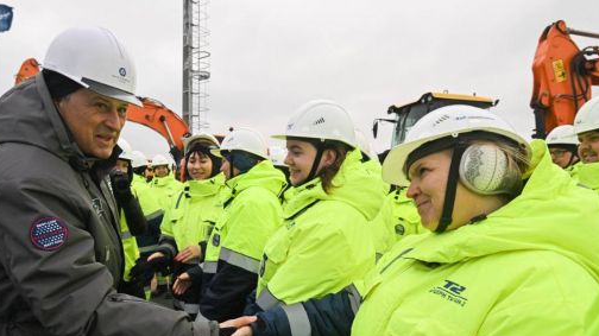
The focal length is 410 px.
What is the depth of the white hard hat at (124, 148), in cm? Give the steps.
Edges: (123, 138), (124, 160)
Actual size: about 29.4 cm
Size in pixels = sqrt((124 - 123)^2 + (160 - 138)^2) = 22 px
Depth = focal length * actual size / size in pixels = 410 * 29.4 / 22 = 547.9 cm
